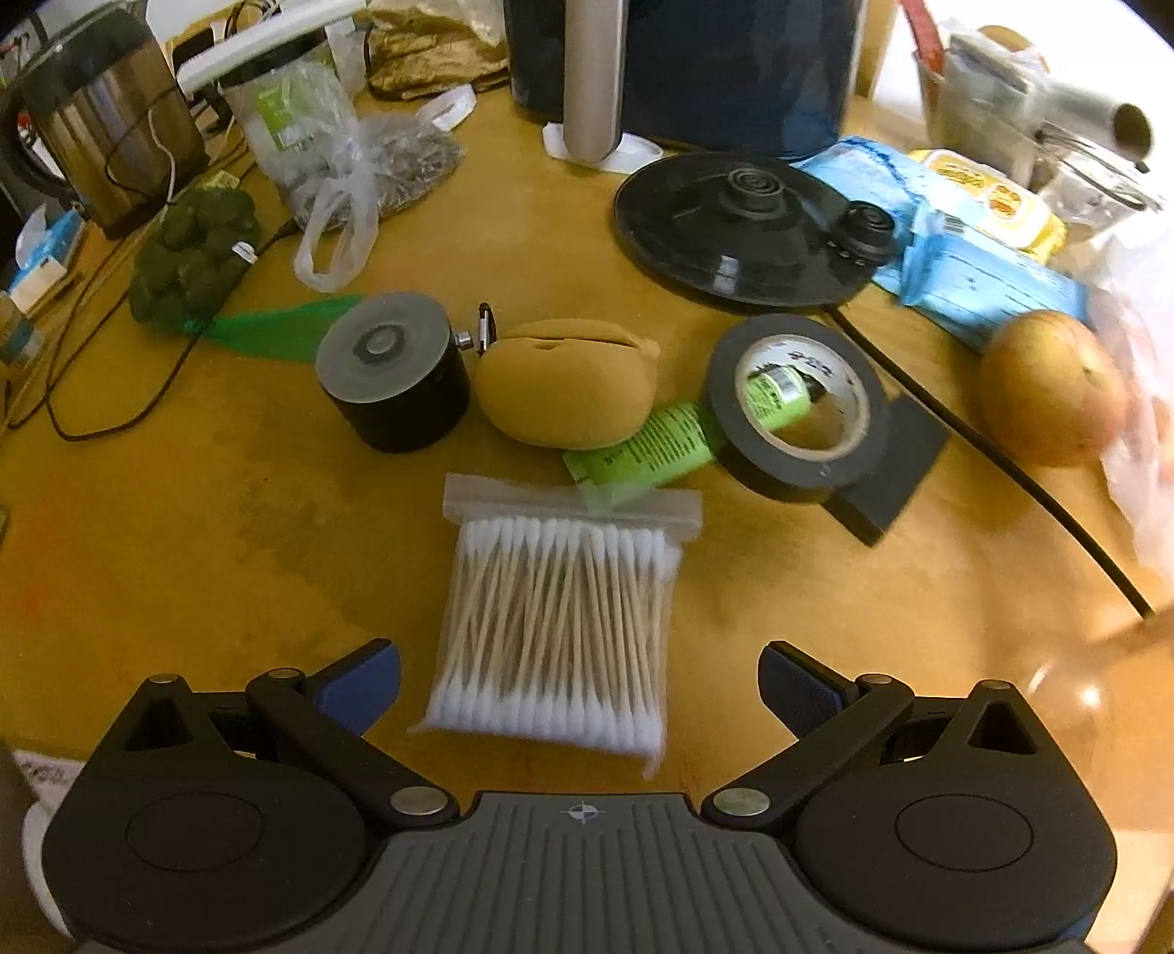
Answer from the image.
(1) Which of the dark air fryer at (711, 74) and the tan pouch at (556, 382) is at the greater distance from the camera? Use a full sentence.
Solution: Comparing the tan pouch at (556, 382) and the dark air fryer at (711, 74), the more distant object is the dark air fryer.
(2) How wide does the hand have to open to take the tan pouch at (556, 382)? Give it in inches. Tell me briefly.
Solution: In reality, the tan pouch at (556, 382) is 2.5 in wide.
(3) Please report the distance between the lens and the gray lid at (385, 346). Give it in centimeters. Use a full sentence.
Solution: The gray lid at (385, 346) appears at a camera distance of 18.3 cm.
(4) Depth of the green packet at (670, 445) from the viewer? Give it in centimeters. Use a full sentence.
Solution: The green packet at (670, 445) lies at roughly 20.1 cm from the camera.
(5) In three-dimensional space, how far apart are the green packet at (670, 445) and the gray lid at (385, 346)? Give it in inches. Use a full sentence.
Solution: The segment joining the green packet at (670, 445) and the gray lid at (385, 346) has a length of 4.4 in.
